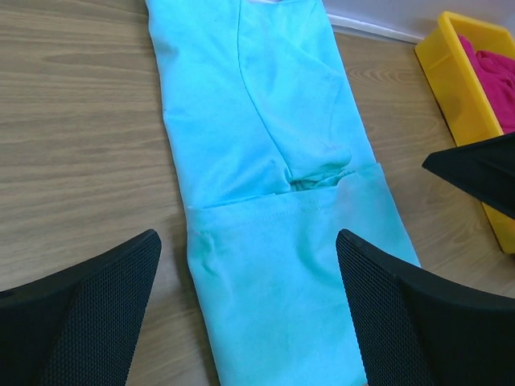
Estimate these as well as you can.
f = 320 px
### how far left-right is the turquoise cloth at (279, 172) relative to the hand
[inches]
0.9 inches right

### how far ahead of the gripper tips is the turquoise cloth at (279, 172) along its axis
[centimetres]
10.1 centimetres

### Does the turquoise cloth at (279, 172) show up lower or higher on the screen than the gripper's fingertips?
higher

